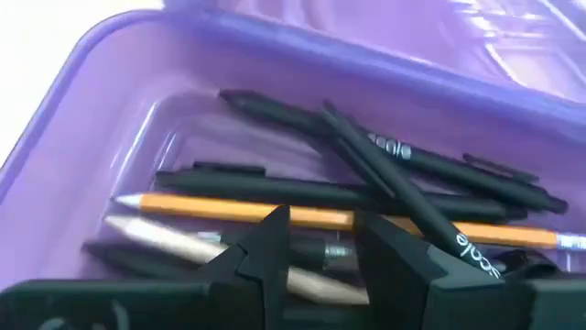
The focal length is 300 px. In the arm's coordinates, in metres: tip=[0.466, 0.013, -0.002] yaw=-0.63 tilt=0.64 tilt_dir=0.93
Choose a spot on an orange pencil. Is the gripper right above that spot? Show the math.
Orange pencil: pixel (229, 210)
Spot straight below the gripper: (322, 217)
Offset right in the image ≈ -0.035 m
Offset up in the image ≈ 0.003 m
Image right, in the arm's axes = (cos(yaw), sin(yaw)) = (cos(-0.63), sin(-0.63)) = (0.808, -0.589)
Image up, in the arm's axes = (-sin(yaw), cos(yaw)) = (0.589, 0.808)
Move = offset right × image right + offset up × image up = -0.035 × (0.808, -0.589) + 0.003 × (0.589, 0.808) = (-0.027, 0.023) m
Goal = tip + move = (0.466, 0.013) + (-0.027, 0.023) = (0.439, 0.036) m
Distance to move = √((-0.027)² + 0.023²) = 0.035 m
Lined up (within 0.02 m)? 0.035 ≥ 0.02, so no
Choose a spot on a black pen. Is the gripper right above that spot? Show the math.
Black pen: pixel (499, 187)
Spot straight below the gripper: (322, 217)
Offset right in the image ≈ 0.071 m
Offset up in the image ≈ 0.012 m
Image right, in the arm's axes = (cos(yaw), sin(yaw)) = (cos(-0.63), sin(-0.63)) = (0.808, -0.589)
Image up, in the arm's axes = (-sin(yaw), cos(yaw)) = (0.589, 0.808)
Move = offset right × image right + offset up × image up = 0.071 × (0.808, -0.589) + 0.012 × (0.589, 0.808) = (0.064, -0.032) m
Goal = tip + move = (0.466, 0.013) + (0.064, -0.032) = (0.530, -0.019) m
Distance to move = √(0.064² + (-0.032)²) = 0.072 m
Lined up (within 0.02 m)? 0.072 ≥ 0.02, so no
